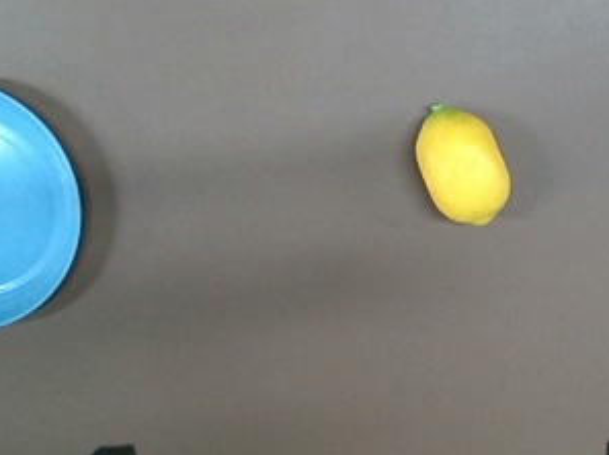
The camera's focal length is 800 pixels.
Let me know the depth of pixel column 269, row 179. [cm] Close to 61.9 centimetres.
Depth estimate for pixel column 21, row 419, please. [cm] Looks like 70.7 centimetres.
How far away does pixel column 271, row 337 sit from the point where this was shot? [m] Around 0.649 metres.
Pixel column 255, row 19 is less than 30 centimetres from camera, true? no
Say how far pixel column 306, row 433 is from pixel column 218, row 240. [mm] Around 172 millimetres.
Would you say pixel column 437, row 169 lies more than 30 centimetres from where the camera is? yes
